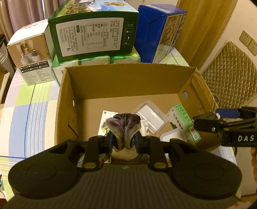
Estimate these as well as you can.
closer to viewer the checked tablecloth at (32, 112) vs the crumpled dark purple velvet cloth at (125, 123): the crumpled dark purple velvet cloth
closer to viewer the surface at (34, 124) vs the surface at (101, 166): the surface at (101, 166)
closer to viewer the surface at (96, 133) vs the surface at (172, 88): the surface at (96, 133)
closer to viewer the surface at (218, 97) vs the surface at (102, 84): the surface at (102, 84)
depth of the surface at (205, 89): 25.6 centimetres
